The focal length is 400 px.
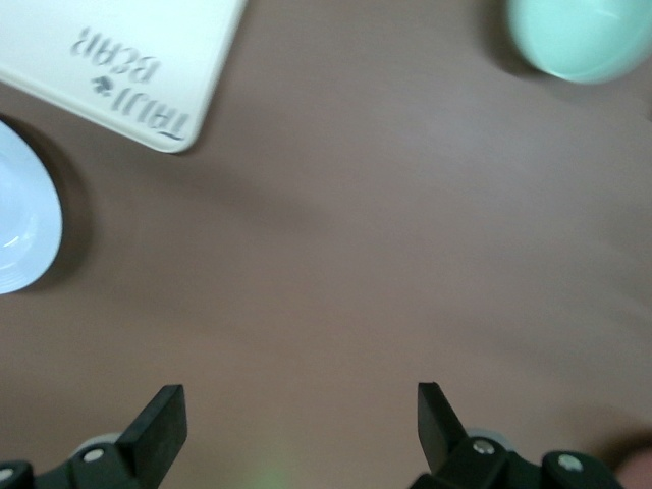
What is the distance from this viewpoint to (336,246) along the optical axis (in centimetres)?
47.3

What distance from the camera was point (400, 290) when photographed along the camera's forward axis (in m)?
0.492

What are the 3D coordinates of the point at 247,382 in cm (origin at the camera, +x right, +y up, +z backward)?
(-11.1, -18.7, -53.8)

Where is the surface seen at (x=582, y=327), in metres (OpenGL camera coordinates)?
(0.330, -0.106, -0.509)

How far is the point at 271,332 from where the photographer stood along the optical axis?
0.513 metres

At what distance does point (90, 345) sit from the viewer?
520mm

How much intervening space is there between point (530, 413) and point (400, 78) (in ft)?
1.587

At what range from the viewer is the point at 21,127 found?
42.9 centimetres

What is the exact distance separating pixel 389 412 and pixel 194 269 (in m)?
0.332

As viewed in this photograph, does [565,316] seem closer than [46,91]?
No

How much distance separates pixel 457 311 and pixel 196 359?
0.350m

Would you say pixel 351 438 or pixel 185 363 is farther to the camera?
pixel 351 438

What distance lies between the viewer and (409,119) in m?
0.425

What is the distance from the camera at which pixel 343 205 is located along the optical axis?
1.499 feet

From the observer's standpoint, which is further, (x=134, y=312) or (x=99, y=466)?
(x=134, y=312)

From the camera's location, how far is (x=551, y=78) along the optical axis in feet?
1.351

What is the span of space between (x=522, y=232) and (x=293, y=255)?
27.4 cm

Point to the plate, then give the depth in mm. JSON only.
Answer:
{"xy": [22, 219], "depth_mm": 452}
